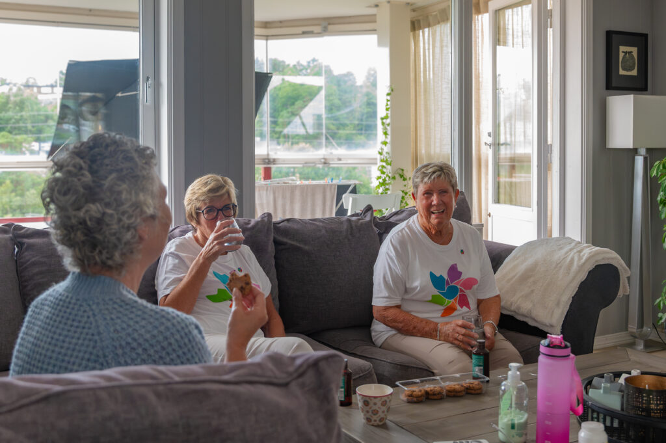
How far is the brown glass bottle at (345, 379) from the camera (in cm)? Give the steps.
Edges: (345, 358), (345, 406)
Real size: about 12.9 cm
Apparent size = 406 - 358 = 48 px
Focal length: about 650 px
Distance = focal length * real size / apparent size = 650 * 12.9 / 48 = 174.7 cm
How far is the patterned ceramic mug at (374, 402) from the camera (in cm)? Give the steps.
Edges: (374, 383), (374, 426)
Real size: about 10.6 cm
Apparent size = 426 - 383 = 43 px
Distance = focal length * real size / apparent size = 650 * 10.6 / 43 = 160.2 cm
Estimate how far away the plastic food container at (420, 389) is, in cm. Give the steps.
Edges: (400, 392), (444, 387)
Real size: about 12.3 cm
Apparent size = sqrt((444 - 400)^2 + (392 - 387)^2) = 44 px
Distance = focal length * real size / apparent size = 650 * 12.3 / 44 = 181.7 cm
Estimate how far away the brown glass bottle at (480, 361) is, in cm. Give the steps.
Edges: (480, 340), (480, 378)
Real size: about 11.5 cm
Apparent size = 378 - 340 = 38 px
Distance = focal length * real size / apparent size = 650 * 11.5 / 38 = 196.7 cm
